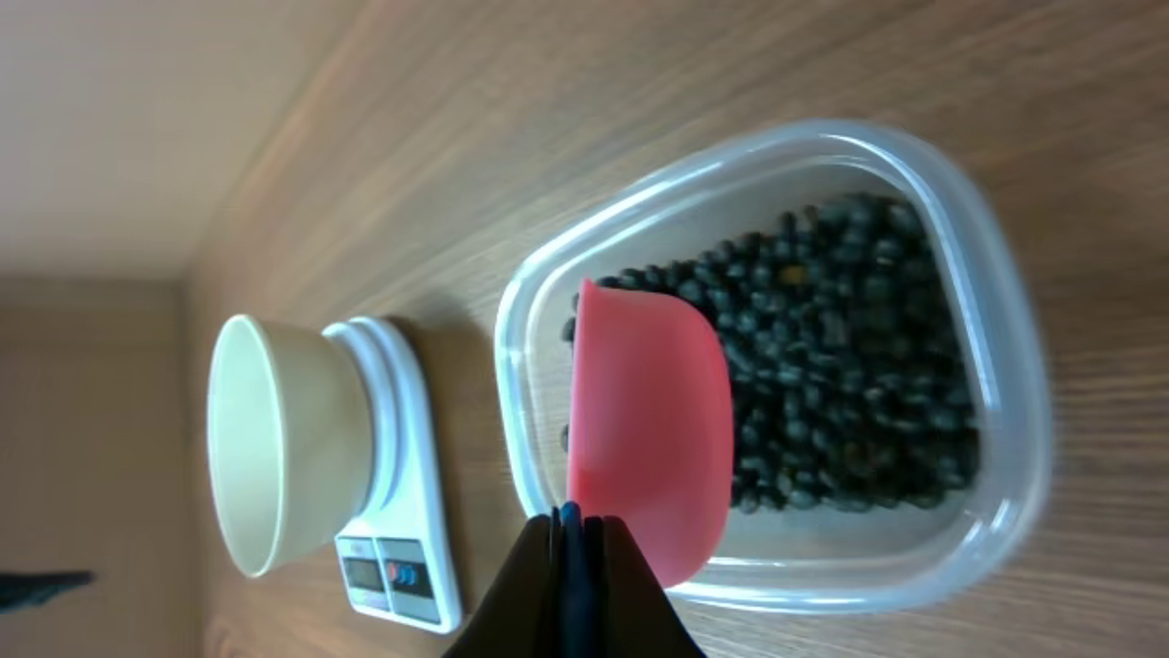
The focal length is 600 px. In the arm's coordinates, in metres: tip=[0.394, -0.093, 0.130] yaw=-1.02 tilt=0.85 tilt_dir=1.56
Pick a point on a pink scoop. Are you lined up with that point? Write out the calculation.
Pink scoop: pixel (651, 423)
Where the gripper would land if lowered vertically: (698, 498)
Offset right in the image ≈ -0.009 m
Offset up in the image ≈ 0.015 m
Image right, in the arm's axes = (cos(yaw), sin(yaw)) = (cos(-1.02), sin(-1.02)) = (0.523, -0.852)
Image up, in the arm's axes = (-sin(yaw), cos(yaw)) = (0.852, 0.523)
Move = offset right × image right + offset up × image up = -0.009 × (0.523, -0.852) + 0.015 × (0.852, 0.523) = (0.008, 0.016) m
Goal = tip + move = (0.394, -0.093) + (0.008, 0.016) = (0.402, -0.077) m
Length of the move = √(0.008² + 0.016²) = 0.018 m
Lined up (within 0.02 m)? 0.018 < 0.02, so yes
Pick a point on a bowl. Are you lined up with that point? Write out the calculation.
Bowl: pixel (813, 560)
Where the gripper would land if lowered vertically: (698, 498)
Offset right in the image ≈ -0.021 m (as if seen from straight overhead; perspective puts the point's pixel right of the landing spot)
Offset up in the image ≈ -0.051 m
Image right, in the arm's axes = (cos(yaw), sin(yaw)) = (cos(-1.02), sin(-1.02)) = (0.523, -0.852)
Image up, in the arm's axes = (-sin(yaw), cos(yaw)) = (0.852, 0.523)
Move = offset right × image right + offset up × image up = -0.021 × (0.523, -0.852) + (-0.051) × (0.852, 0.523) = (-0.054, -0.009) m
Goal = tip + move = (0.394, -0.093) + (-0.054, -0.009) = (0.340, -0.102) m
Length of the move = √((-0.054)² + (-0.009)²) = 0.055 m
Lined up (within 0.02 m)? 0.055 ≥ 0.02, so no
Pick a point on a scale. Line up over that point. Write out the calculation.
Scale: pixel (391, 541)
Where the gripper would land if lowered vertically: (698, 498)
Offset right in the image ≈ -0.307 m
Offset up in the image ≈ -0.120 m
Image right, in the arm's axes = (cos(yaw), sin(yaw)) = (cos(-1.02), sin(-1.02)) = (0.523, -0.852)
Image up, in the arm's axes = (-sin(yaw), cos(yaw)) = (0.852, 0.523)
Move = offset right × image right + offset up × image up = -0.307 × (0.523, -0.852) + (-0.120) × (0.852, 0.523) = (-0.263, 0.199) m
Goal = tip + move = (0.394, -0.093) + (-0.263, 0.199) = (0.131, 0.106) m
Length of the move = √((-0.263)² + 0.199²) = 0.330 m
Lined up before the move (within 0.02 m)? 0.330 ≥ 0.02, so no
